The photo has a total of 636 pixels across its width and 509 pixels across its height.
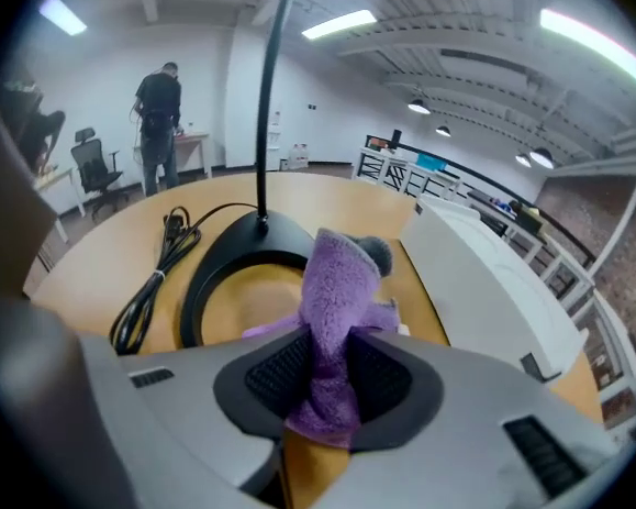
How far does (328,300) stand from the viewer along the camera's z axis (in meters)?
0.095

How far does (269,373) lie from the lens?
68 millimetres

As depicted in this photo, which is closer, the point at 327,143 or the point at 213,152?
the point at 213,152

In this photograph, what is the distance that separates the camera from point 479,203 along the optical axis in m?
0.939

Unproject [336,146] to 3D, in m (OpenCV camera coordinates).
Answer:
(0.459, -2.825, 3.812)

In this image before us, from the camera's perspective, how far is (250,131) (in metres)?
2.458

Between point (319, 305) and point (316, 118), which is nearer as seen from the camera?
point (319, 305)

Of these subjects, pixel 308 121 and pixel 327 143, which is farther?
pixel 327 143

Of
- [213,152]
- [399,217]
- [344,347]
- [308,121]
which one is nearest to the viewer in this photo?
[344,347]

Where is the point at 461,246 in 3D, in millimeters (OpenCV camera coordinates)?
(140, -6, 129)

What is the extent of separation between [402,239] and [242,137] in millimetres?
3373

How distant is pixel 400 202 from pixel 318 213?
0.901ft

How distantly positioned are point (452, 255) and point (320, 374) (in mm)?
163

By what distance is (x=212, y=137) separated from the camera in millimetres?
2291

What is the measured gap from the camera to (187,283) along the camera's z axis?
0.482 ft

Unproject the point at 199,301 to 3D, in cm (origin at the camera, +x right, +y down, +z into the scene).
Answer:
(-10.1, 4.1, 12.5)

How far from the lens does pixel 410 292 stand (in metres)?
0.174

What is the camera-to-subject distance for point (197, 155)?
236.2 cm

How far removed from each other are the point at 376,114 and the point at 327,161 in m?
2.071

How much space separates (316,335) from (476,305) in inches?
5.26

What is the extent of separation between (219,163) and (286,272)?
11.599 ft

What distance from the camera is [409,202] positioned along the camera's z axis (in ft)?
1.447

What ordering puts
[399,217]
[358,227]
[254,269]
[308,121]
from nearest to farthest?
1. [254,269]
2. [358,227]
3. [399,217]
4. [308,121]
